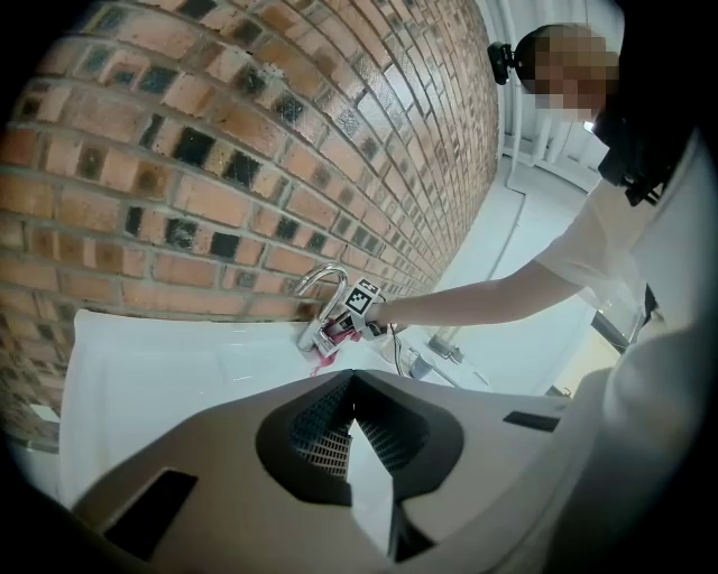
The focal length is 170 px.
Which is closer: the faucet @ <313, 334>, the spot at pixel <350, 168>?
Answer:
the spot at pixel <350, 168>
